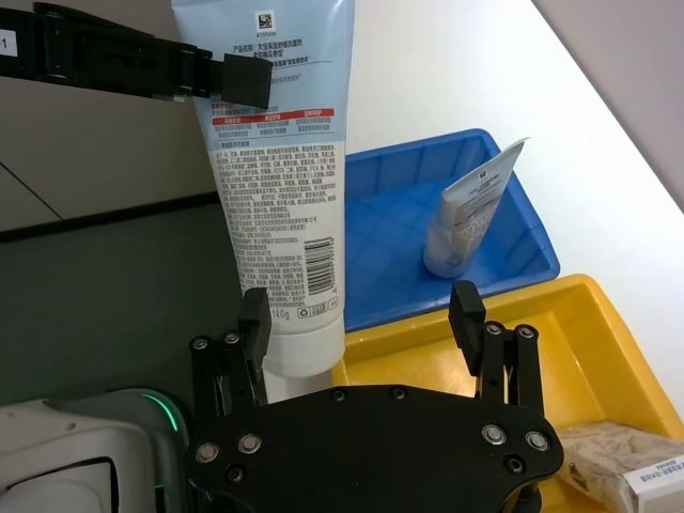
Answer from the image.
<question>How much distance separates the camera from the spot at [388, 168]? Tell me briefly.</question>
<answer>44.5 cm or so.</answer>
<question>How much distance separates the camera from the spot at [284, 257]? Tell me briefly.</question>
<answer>20.5 cm or so.</answer>
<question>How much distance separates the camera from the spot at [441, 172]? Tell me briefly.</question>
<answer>46.7 cm or so.</answer>
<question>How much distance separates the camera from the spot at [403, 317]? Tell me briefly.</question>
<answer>35.3 cm or so.</answer>
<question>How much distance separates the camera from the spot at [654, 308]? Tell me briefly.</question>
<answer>42.3 cm or so.</answer>
